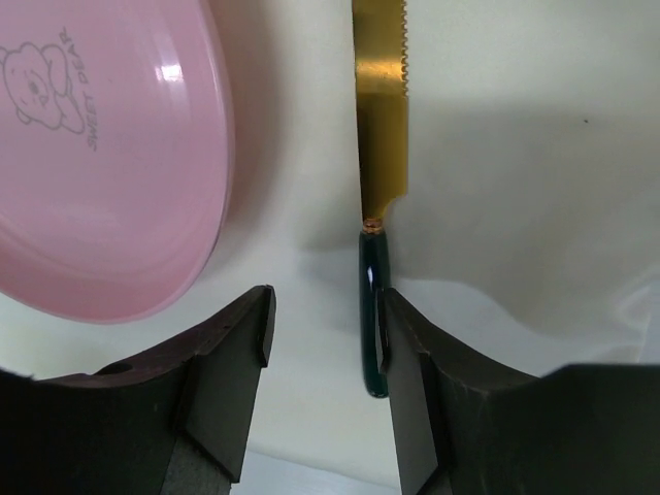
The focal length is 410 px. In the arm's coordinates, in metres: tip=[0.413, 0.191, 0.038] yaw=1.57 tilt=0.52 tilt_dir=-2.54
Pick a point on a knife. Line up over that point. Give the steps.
Knife: at (378, 20)
Spot straight below the gripper: (338, 273)
Error right in the image: about 0.014 m
Error up in the image: about 0.090 m
Image right, in the arm's axes = (cos(yaw), sin(yaw)) = (cos(1.57), sin(1.57)) = (0.001, 1.000)
Image up, in the arm's axes = (-sin(yaw), cos(yaw)) = (-1.000, 0.001)
Move = error right * image right + error up * image up = 0.014 * (0.001, 1.000) + 0.090 * (-1.000, 0.001) = (-0.090, 0.014) m
New position = tip + move = (0.413, 0.191) + (-0.090, 0.014) = (0.323, 0.205) m
Length of the move = sqrt((-0.090)^2 + 0.014^2) = 0.091 m
Lined up already (within 0.02 m)? 0.091 >= 0.02, so no
